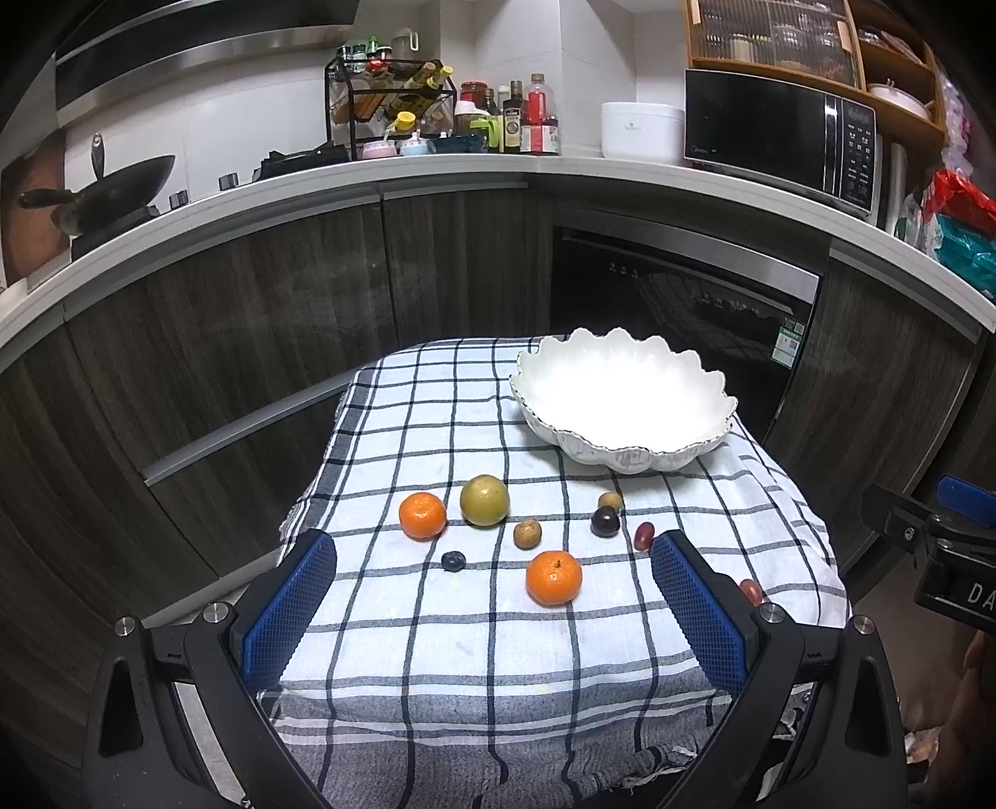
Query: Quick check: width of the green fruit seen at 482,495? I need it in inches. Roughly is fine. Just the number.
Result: 2
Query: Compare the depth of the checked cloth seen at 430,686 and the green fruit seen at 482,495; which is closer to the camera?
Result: checked cloth
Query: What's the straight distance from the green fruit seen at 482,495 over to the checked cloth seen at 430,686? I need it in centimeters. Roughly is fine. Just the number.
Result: 18
